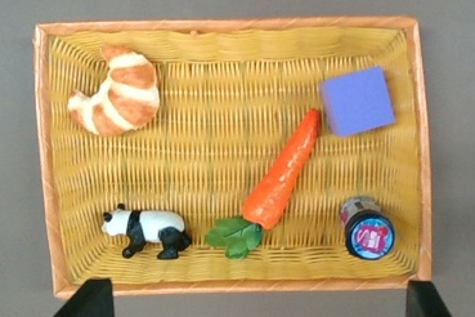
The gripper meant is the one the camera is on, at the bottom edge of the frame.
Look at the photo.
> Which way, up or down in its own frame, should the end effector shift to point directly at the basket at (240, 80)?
up
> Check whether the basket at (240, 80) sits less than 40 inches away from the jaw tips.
yep
